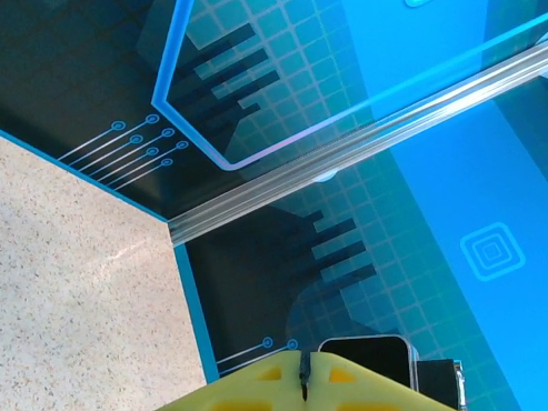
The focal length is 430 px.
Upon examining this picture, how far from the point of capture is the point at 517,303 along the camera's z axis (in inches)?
23.70

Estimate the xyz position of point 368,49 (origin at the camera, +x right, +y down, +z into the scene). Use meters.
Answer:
(0.131, -0.215, 0.595)

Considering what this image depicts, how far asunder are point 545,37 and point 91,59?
0.683 m

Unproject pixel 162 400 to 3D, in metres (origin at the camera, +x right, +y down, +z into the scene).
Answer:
(-0.139, 0.245, 0.542)

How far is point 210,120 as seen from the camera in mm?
623

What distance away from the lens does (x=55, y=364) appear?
0.417 m

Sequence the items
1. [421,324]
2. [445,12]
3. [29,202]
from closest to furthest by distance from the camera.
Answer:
[29,202] < [445,12] < [421,324]

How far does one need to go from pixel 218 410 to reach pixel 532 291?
661mm

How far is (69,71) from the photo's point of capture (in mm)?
482

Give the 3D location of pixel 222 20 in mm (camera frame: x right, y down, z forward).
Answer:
(-56, -205, 489)

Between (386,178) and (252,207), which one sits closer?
(386,178)

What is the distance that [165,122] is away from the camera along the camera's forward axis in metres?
0.599

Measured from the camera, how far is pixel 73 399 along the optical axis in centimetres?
41.8

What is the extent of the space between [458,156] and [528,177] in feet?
0.367

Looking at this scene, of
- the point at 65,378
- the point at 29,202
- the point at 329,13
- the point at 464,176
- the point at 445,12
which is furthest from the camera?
the point at 464,176

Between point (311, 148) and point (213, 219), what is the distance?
0.733 ft

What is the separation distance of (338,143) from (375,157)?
0.227ft

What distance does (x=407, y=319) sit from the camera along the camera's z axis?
25.72 inches

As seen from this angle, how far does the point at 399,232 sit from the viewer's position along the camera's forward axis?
27.62 inches

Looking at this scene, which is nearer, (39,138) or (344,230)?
(39,138)

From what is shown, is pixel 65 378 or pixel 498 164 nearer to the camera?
pixel 65 378

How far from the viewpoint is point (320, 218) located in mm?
759

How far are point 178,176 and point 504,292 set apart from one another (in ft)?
1.753
